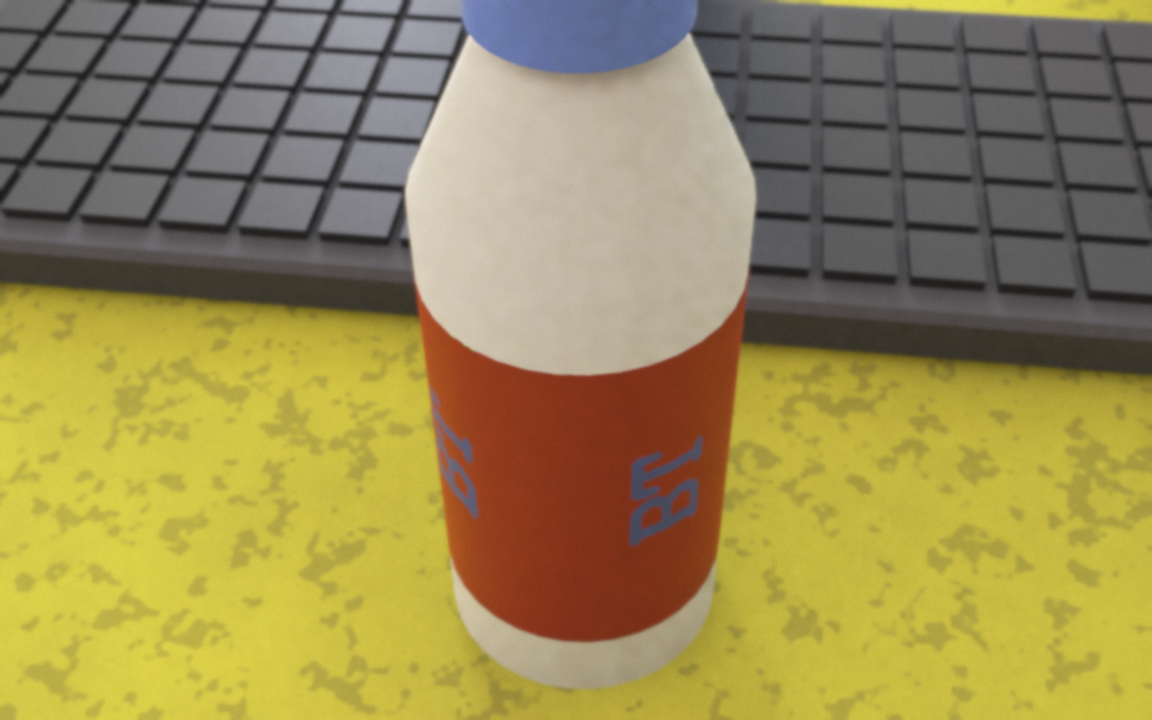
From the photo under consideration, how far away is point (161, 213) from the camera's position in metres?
0.310

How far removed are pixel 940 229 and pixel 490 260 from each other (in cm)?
16.3

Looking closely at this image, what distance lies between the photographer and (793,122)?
0.335m

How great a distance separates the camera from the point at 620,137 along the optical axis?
0.546ft

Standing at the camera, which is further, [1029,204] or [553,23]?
[1029,204]

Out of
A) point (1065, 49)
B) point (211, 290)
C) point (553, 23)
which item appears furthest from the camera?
point (1065, 49)

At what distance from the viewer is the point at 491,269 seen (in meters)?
0.175

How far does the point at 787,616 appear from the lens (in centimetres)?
25.0

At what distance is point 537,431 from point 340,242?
129 millimetres

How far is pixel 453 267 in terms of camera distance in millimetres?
178

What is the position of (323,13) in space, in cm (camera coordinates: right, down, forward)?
(-7.1, -9.7, 37.4)

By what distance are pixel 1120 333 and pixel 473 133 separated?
17.3 centimetres

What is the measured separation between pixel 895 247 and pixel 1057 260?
35 mm

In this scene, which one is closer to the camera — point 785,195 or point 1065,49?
point 785,195

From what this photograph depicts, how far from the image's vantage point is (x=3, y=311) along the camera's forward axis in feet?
1.023

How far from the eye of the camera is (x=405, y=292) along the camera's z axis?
302 millimetres

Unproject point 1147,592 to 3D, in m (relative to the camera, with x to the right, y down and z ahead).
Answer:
(0.108, 0.044, 0.253)

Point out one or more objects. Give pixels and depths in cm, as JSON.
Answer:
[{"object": "keyboard", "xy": [832, 110], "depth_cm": 33.7}]
